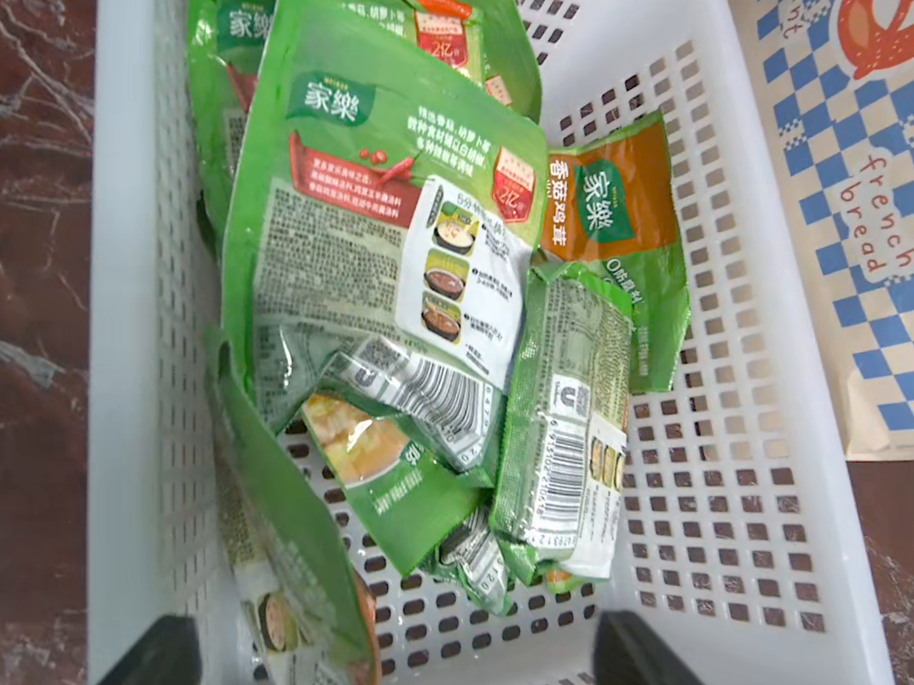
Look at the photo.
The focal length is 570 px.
**Question:** Would panning the wrist camera slightly left bring the white perforated basket @ column 739, row 571 nearer the image centre?
**Answer:** no

**Question:** Would someone who claims the white perforated basket @ column 739, row 571 lies right of the image centre be mistaken?
**Answer:** no

